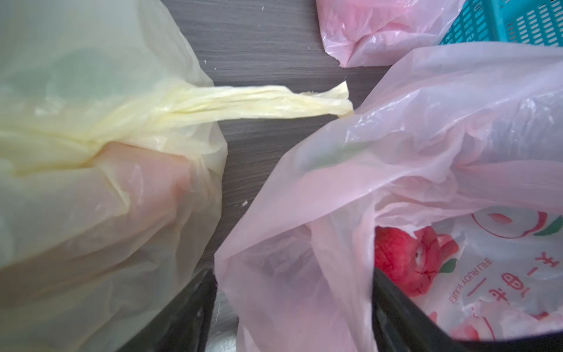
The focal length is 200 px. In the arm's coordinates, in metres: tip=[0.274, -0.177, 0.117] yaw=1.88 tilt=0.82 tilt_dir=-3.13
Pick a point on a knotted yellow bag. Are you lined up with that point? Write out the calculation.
Knotted yellow bag: pixel (91, 152)
Going straight down, the gripper lands at: (253, 259)
Offset right in the image ≈ -0.091 m
Offset up in the image ≈ 0.053 m
Image right, in the arm's axes = (cos(yaw), sin(yaw)) = (cos(1.88), sin(1.88)) = (-0.304, 0.953)
Image up, in the arm's axes = (-sin(yaw), cos(yaw)) = (-0.953, -0.304)
Move = offset right * image right + offset up * image up = -0.091 * (-0.304, 0.953) + 0.053 * (-0.953, -0.304) = (-0.023, -0.103) m
Goal = tip + move = (0.274, -0.177) + (-0.023, -0.103) = (0.251, -0.280) m
Length of the move = sqrt((-0.023)^2 + (-0.103)^2) = 0.106 m
Lined up (within 0.02 m)? 0.106 >= 0.02, so no
